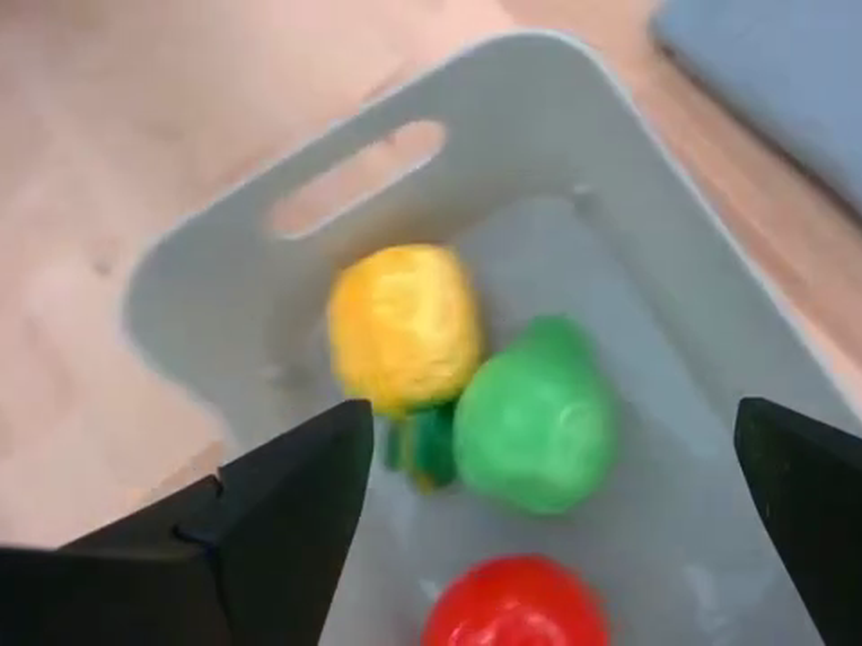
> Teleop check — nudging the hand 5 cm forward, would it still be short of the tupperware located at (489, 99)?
yep
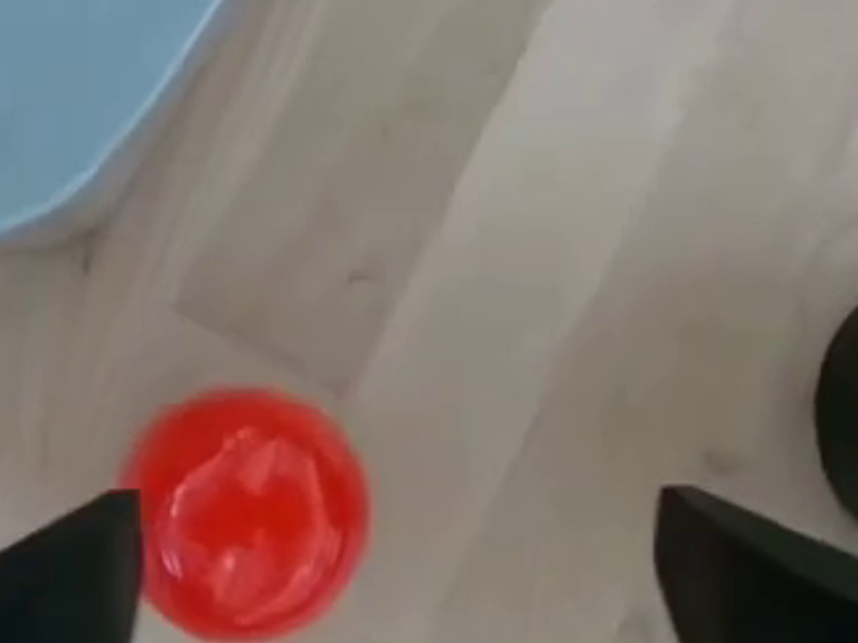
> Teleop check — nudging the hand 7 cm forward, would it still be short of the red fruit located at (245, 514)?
nope
